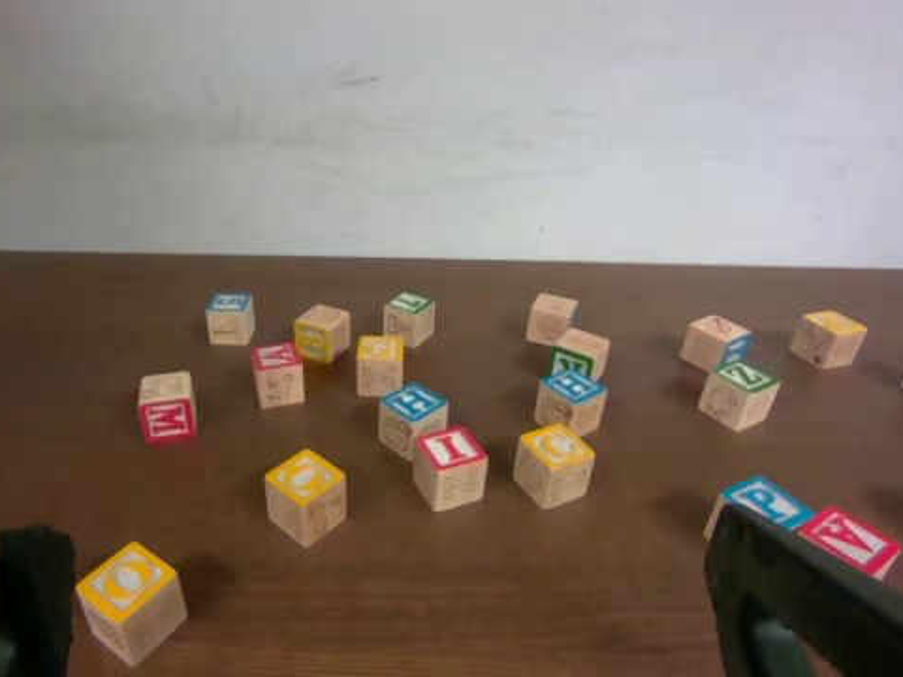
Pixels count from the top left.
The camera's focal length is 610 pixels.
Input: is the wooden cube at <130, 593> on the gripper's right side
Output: No.
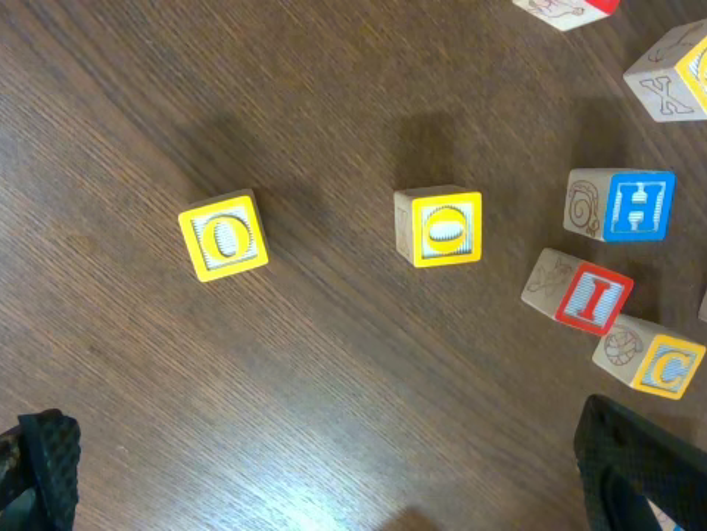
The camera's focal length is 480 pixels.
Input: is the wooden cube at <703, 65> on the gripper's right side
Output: Yes.
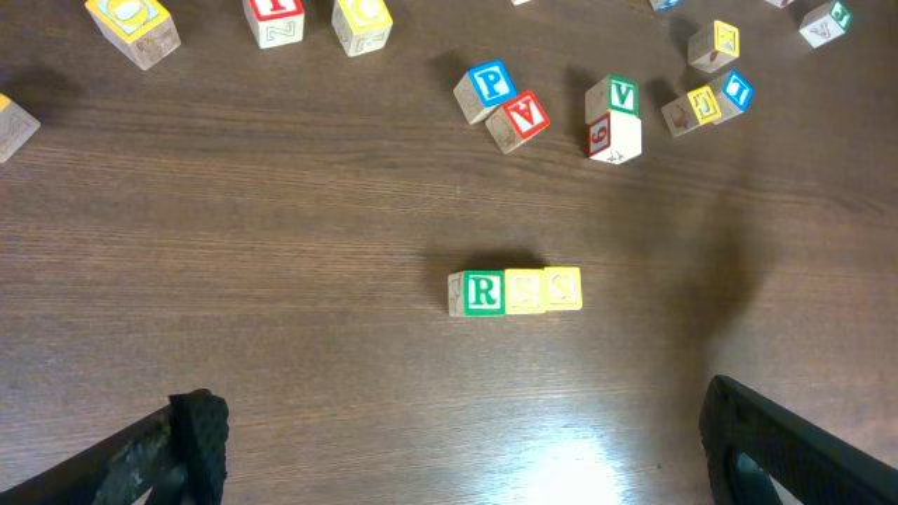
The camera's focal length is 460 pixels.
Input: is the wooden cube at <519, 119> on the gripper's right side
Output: Yes.
